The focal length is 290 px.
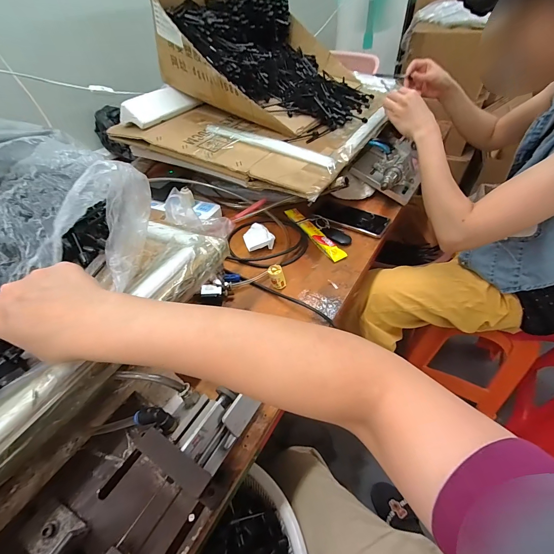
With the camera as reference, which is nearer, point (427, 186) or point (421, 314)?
point (427, 186)

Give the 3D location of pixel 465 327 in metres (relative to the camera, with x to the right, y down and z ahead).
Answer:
(0.440, 0.118, 0.685)

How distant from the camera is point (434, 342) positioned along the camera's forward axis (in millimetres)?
966

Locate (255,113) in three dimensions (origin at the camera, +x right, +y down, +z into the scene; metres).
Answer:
(-0.048, -0.369, 0.663)

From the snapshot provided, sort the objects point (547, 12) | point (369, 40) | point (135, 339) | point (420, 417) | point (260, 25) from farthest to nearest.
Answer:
point (369, 40) > point (260, 25) > point (547, 12) > point (135, 339) > point (420, 417)

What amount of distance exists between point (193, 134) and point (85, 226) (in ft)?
1.311

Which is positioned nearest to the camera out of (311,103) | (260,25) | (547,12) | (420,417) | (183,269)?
(420,417)

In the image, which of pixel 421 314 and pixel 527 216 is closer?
pixel 527 216

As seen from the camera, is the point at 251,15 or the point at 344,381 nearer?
the point at 344,381

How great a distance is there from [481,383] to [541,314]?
68.9cm

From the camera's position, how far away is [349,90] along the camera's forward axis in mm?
799

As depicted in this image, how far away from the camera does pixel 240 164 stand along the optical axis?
0.600 m

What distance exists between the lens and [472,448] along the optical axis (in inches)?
5.88

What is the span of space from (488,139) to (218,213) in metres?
0.785

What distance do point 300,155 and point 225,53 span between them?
0.310m

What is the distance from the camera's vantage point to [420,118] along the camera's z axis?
58.4 cm

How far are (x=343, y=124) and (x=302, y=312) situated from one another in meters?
0.498

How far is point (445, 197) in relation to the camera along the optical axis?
543 millimetres

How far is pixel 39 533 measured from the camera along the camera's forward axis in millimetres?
255

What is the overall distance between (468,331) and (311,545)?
54.6 cm

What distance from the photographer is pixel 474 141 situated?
0.866 meters

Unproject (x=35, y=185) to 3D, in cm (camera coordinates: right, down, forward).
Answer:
(-26.8, -10.1, 32.5)

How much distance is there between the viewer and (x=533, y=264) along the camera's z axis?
58.4cm
